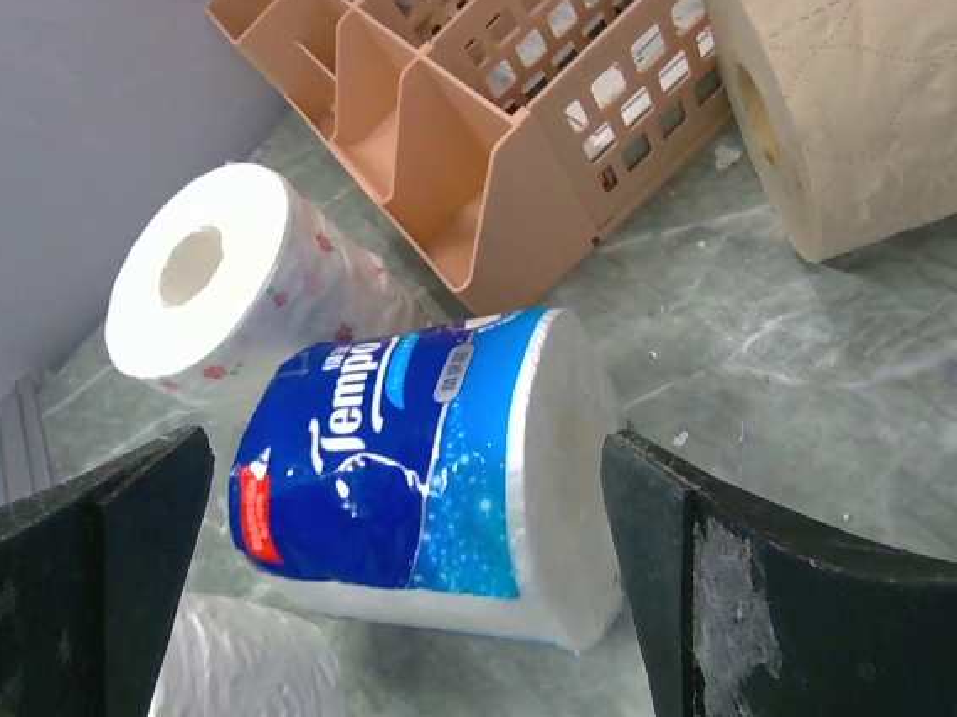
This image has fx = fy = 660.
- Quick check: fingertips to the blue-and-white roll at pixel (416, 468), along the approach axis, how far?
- roughly 0.017 metres
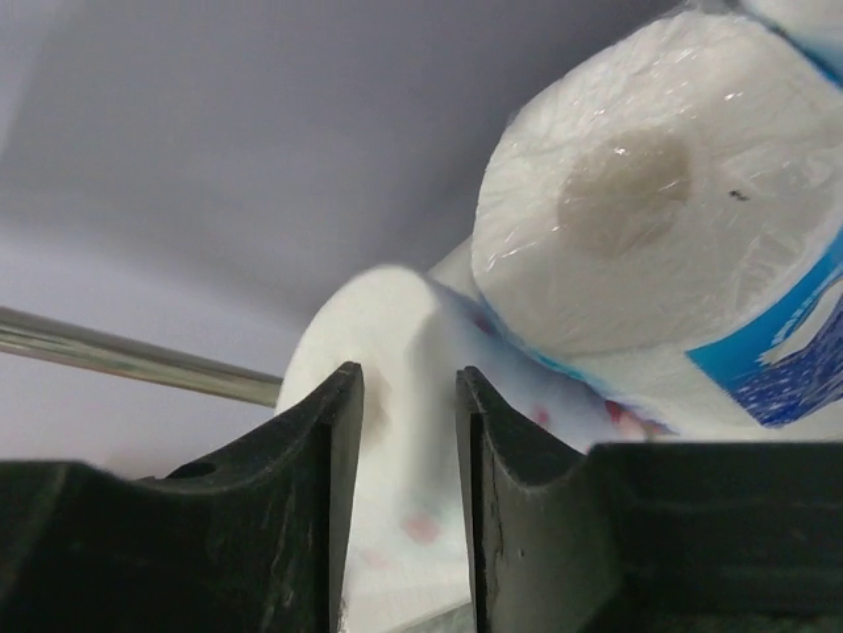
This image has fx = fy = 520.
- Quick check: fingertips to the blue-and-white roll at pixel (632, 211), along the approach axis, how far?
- roughly 0.029 metres
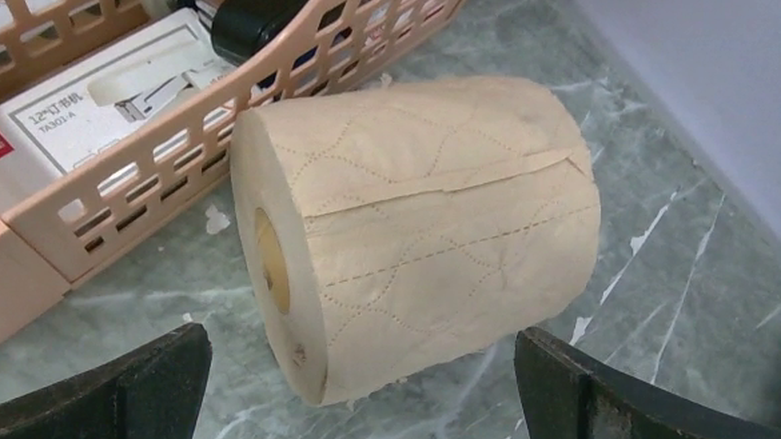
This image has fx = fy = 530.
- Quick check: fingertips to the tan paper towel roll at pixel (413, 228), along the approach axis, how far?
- roughly 0.026 metres
